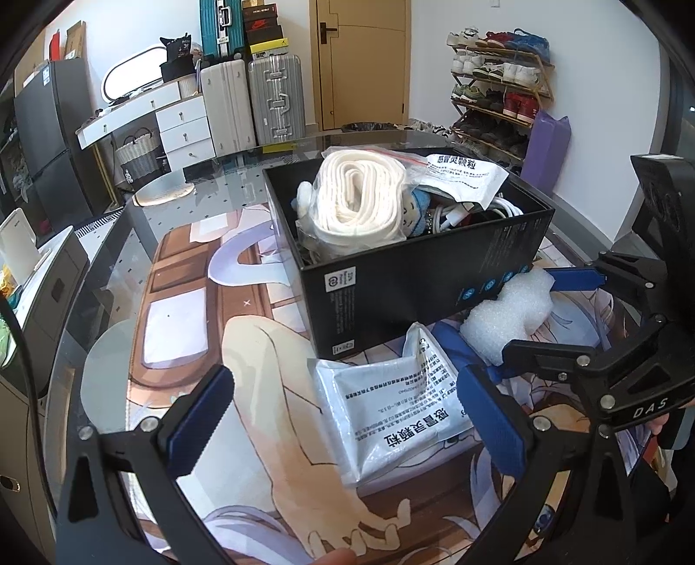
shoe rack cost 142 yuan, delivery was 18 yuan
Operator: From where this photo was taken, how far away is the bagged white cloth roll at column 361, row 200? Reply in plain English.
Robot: The camera is 14.8 cm from the bagged white cloth roll at column 361, row 200.
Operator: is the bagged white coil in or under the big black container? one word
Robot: in
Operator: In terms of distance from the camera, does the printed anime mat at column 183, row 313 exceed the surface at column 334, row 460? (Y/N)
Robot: Y
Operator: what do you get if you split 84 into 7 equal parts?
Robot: each part is 12.
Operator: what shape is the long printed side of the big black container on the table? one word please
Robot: rectangular
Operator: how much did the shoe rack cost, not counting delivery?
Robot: 142 yuan
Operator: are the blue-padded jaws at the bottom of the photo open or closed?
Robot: they're wide open
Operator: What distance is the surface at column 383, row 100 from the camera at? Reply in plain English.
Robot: That's 204.7 cm.
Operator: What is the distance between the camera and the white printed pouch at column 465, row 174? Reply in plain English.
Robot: 16.9 cm from the camera.
